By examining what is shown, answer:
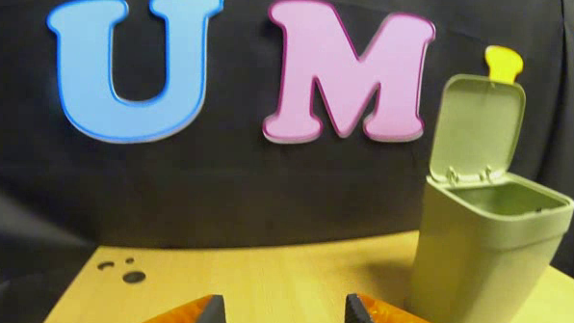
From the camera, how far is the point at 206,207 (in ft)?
1.950

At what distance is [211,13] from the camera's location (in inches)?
17.46

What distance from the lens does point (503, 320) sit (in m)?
0.349

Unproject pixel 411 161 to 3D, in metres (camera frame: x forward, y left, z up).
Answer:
(0.662, -0.284, 0.000)

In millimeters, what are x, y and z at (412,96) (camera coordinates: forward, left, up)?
(589, -261, 151)

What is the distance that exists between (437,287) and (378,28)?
52.8cm

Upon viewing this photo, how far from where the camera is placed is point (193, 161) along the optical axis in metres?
0.542

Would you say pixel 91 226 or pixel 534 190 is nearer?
pixel 534 190

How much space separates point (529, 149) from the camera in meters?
0.747

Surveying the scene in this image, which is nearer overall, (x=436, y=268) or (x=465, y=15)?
(x=436, y=268)

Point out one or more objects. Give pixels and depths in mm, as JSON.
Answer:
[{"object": "bin", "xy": [488, 258], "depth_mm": 310}, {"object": "wooden desktop", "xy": [281, 286], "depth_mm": 560}]

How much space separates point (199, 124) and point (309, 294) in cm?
41.0

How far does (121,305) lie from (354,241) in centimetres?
56.0

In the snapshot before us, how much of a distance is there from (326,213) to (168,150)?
367 mm

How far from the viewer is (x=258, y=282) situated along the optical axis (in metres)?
0.572

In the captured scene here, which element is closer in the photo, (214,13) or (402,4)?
(214,13)

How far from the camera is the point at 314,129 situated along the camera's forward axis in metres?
0.567

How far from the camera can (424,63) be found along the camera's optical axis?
0.574 metres
